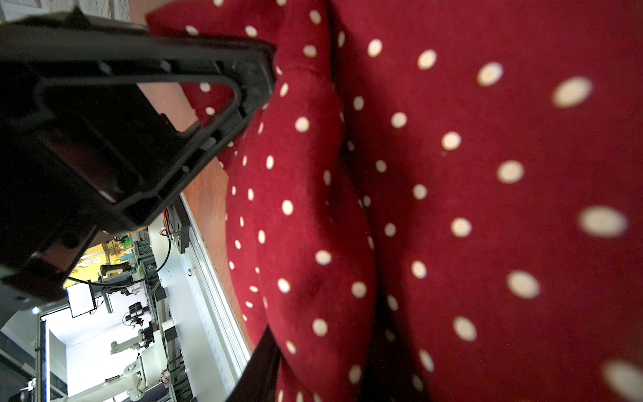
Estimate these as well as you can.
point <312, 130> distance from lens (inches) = 2.6
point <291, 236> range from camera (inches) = 2.7
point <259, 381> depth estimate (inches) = 2.4
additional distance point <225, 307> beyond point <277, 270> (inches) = 6.5
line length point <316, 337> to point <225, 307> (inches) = 8.1
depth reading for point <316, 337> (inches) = 2.5
